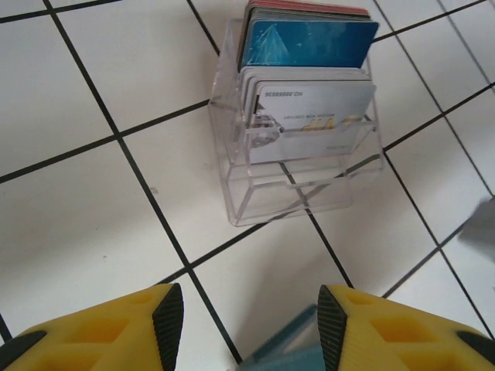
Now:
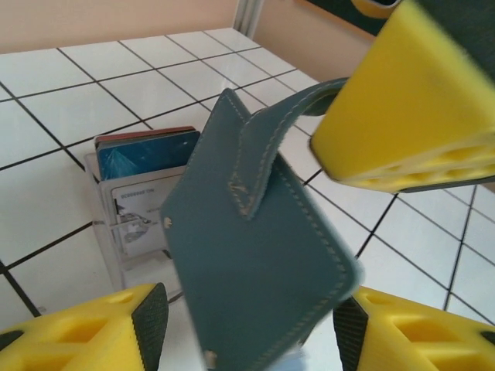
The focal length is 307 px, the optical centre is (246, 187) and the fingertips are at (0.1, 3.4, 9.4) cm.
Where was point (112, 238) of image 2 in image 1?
[233, 133]
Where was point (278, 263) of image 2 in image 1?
out of view
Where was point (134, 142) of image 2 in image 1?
[297, 20]
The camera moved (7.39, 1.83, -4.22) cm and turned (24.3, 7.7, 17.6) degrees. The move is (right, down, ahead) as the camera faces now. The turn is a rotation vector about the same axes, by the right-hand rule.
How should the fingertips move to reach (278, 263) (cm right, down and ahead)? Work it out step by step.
In image 1: out of view, so can't triangulate
Depth by eye ≈ 9.2 cm
Right of the camera = (x - centre x) * depth / focal length = (278 - 246) * 9.2 / 307 = 1.0 cm
Down from the camera = (y - centre y) * depth / focal length = (263 - 187) * 9.2 / 307 = 2.3 cm
From the fingertips = (right, down, depth) - fingertips = (1.0, 2.3, 9.2) - (0.1, 3.4, 9.4) = (0.9, -1.1, -0.2) cm
Would the fingertips close on that exact spot? maybe
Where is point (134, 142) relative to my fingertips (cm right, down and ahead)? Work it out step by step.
In image 1: (297, 20)
Lens distortion: small
With the camera's turn undone = (297, 20) rotated by (-24.3, -7.7, -17.6) degrees = (224, 163)
Parallax in x = 224 - 134 = 90 px
Pixels from centre = 224 - 246 = -22 px
Depth = (focal length * move right - pixels from centre * move ahead) / parallax = (307 * 7.39 - (-22) * (-4.22)) / 90 = (2268.73 - 92.84) / 90 = 2175.89 / 90 = 24.2 cm
Right of the camera = (x - centre x) * depth / focal length = (134 - 246) * 24.2 / 307 = -8.8 cm
Down from the camera = (y - centre y) * depth / focal length = (142 - 187) * 24.2 / 307 = -3.5 cm
From the fingertips = (right, down, depth) - fingertips = (-8.8, -3.5, 24.2) - (0.1, 3.4, 9.4) = (-8.9, -6.9, 14.8) cm
Would the fingertips close on that exact spot? no
